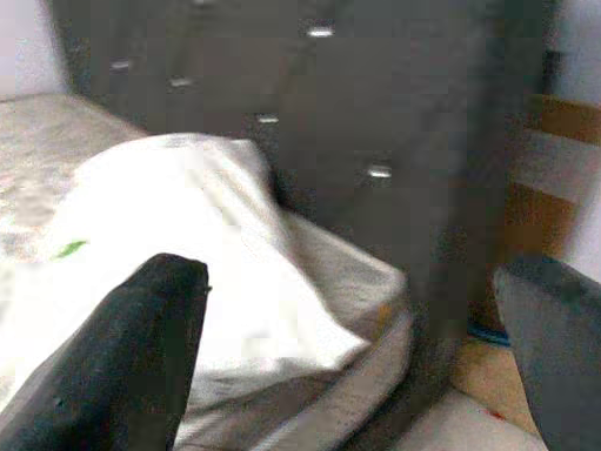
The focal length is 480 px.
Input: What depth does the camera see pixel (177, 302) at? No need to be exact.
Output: 8 cm
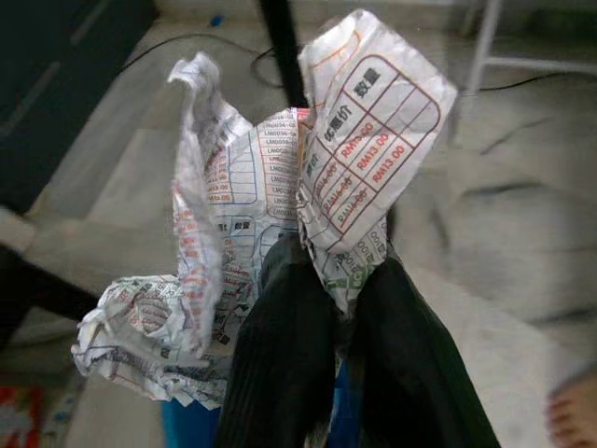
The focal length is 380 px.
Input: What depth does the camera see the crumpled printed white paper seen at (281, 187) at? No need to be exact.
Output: 10 cm
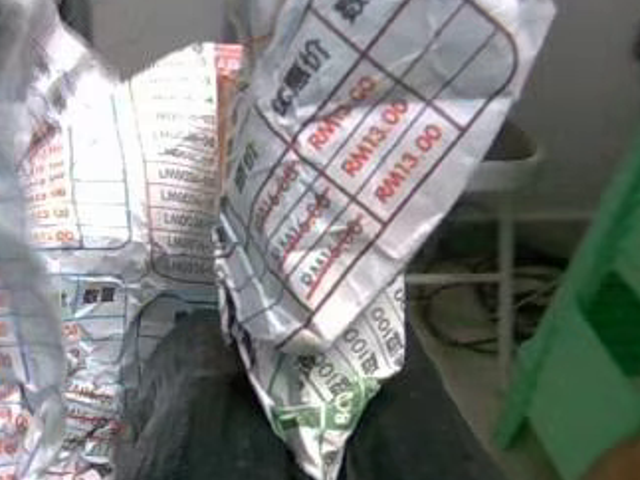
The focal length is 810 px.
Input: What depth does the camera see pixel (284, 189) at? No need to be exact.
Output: 6 cm
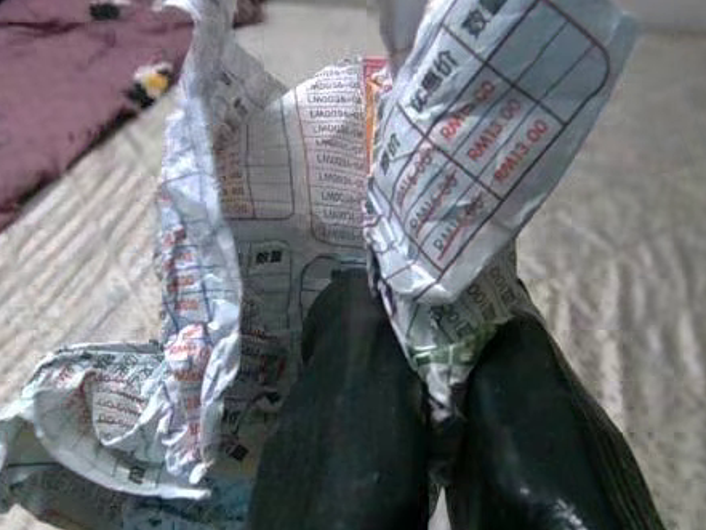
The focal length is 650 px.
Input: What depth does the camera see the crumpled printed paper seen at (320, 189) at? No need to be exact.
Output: 10 cm
